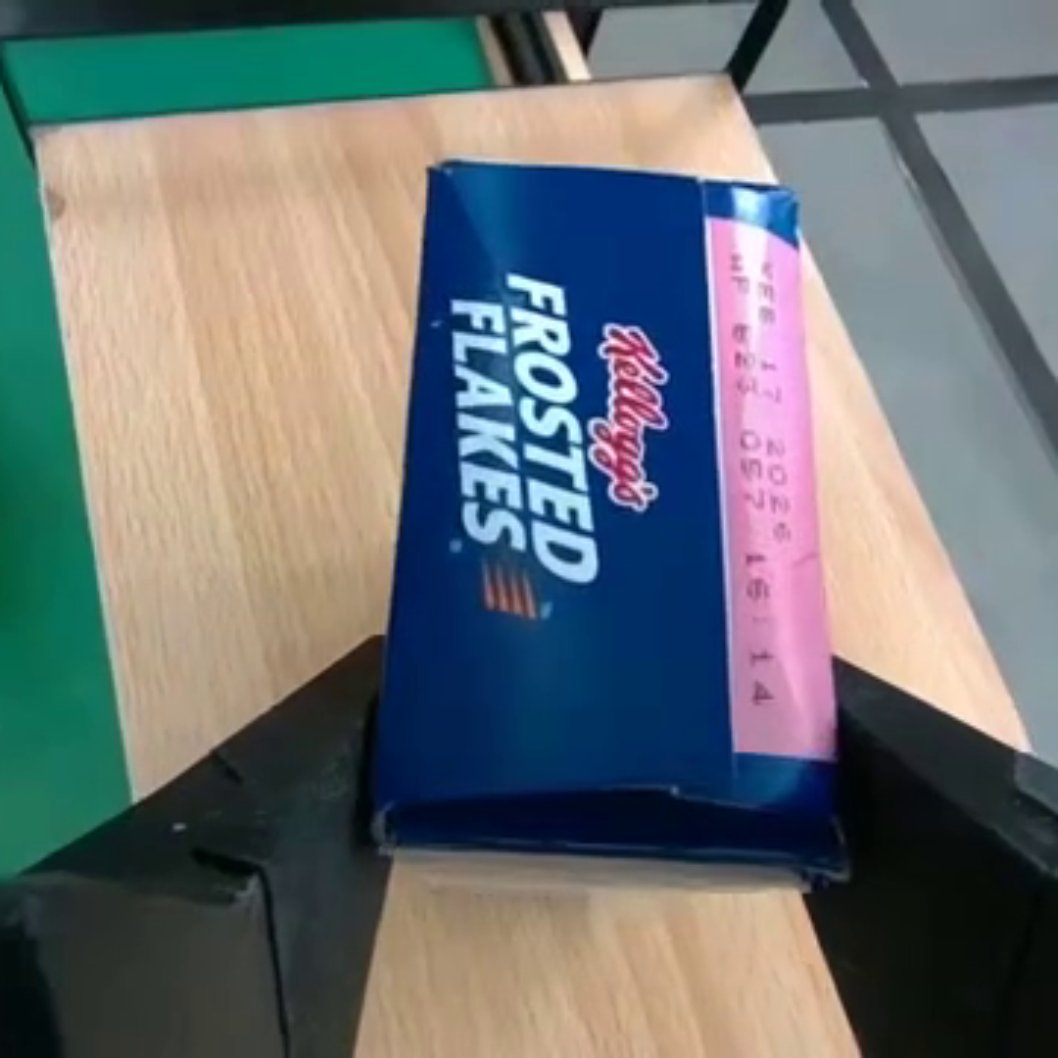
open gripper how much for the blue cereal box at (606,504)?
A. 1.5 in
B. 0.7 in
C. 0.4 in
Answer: A. 1.5 in
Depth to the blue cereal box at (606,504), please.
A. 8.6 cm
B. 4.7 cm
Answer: A. 8.6 cm
